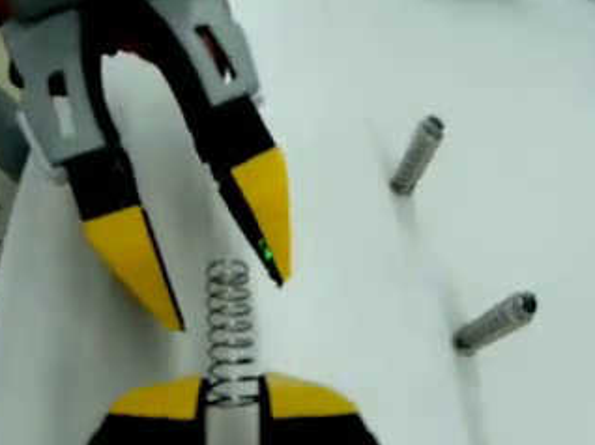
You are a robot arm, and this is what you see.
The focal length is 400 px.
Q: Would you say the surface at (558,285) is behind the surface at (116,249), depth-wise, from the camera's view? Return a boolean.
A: True
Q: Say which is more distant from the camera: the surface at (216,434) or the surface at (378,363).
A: The surface at (378,363).
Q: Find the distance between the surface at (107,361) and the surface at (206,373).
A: Roughly 0.048 m.
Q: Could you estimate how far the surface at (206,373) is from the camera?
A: Roughly 0.169 m.
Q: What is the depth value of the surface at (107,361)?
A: Roughly 0.162 m.
